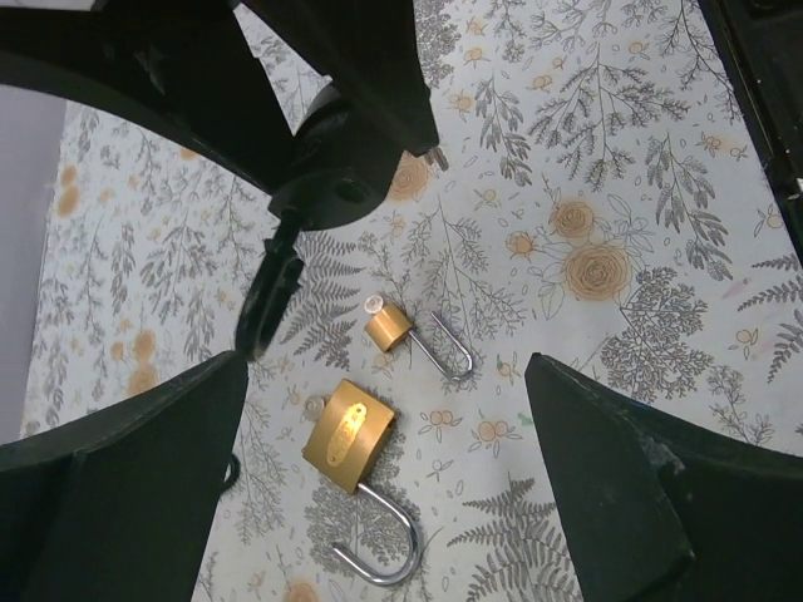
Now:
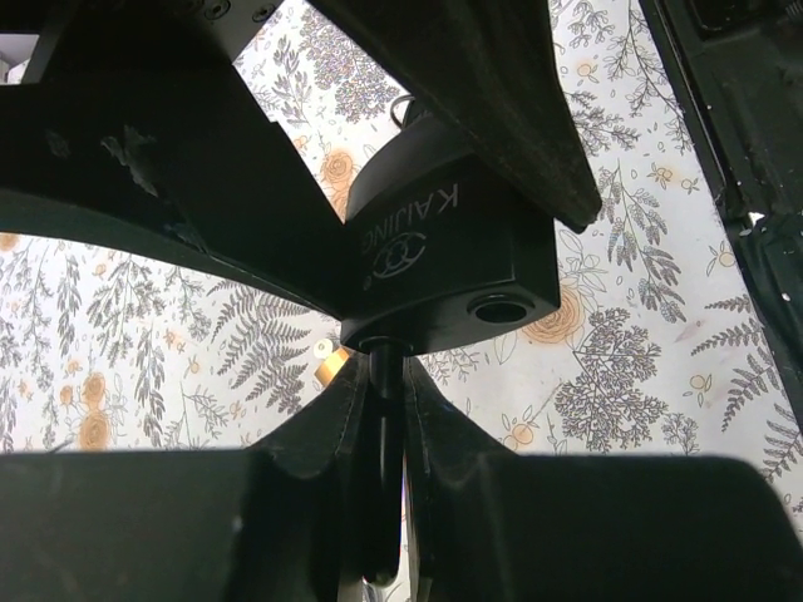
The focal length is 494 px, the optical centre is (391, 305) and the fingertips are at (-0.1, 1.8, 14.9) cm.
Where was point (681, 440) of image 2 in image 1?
[727, 391]
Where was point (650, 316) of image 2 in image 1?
[697, 275]
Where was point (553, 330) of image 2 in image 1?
[601, 288]
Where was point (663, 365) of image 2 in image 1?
[709, 320]
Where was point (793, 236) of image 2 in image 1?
out of view
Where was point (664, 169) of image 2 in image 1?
[713, 139]
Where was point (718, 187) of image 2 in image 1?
[766, 154]
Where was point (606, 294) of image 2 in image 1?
[653, 254]
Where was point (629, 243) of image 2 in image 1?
[677, 207]
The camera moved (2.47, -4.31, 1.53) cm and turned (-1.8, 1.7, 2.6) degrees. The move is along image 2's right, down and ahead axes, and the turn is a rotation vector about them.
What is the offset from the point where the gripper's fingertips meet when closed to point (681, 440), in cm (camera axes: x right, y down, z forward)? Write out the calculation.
Same point in image 1: (727, 391)
Lens distortion: small
Without the rotation = (727, 391) rotated by (1.8, -1.7, -2.6) degrees = (708, 359)
Disparity in y = 359 - 440 = -81 px
Pixels from centre = 359 - 305 = 54 px
Depth = (focal length × move down - pixels from centre × move ahead) / disparity = (494 × (-4.31) - 54 × 1.53) / (-81) = (-2129.14 - 82.62) / (-81) = -2211.76 / (-81) = 27.3 cm
Right of the camera ≈ 16.3 cm
Down from the camera ≈ 7.6 cm
From the fingertips = (right, down, depth) - fingertips = (16.3, 7.6, 27.3) - (-0.1, 1.8, 14.9) = (16.4, 5.8, 12.4) cm
Is that point where the fingertips would close? no
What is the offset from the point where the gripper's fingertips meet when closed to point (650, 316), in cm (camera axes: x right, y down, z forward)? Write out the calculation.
Same point in image 1: (697, 275)
Lens distortion: small
Without the rotation = (697, 275) rotated by (1.8, -1.7, -2.6) degrees = (676, 247)
Disparity in y = 247 - 316 = -69 px
Pixels from centre = 247 - 305 = -58 px
Depth = (focal length × move down - pixels from centre × move ahead) / disparity = (494 × (-4.31) - (-58) × 1.53) / (-69) = (-2129.14 - (-88.74)) / (-69) = -2040.4 / (-69) = 29.6 cm
Right of the camera ≈ 15.7 cm
Down from the camera ≈ 0.7 cm
From the fingertips = (right, down, depth) - fingertips = (15.7, 0.7, 29.6) - (-0.1, 1.8, 14.9) = (15.8, -1.1, 14.7) cm
Is that point where the fingertips would close? no
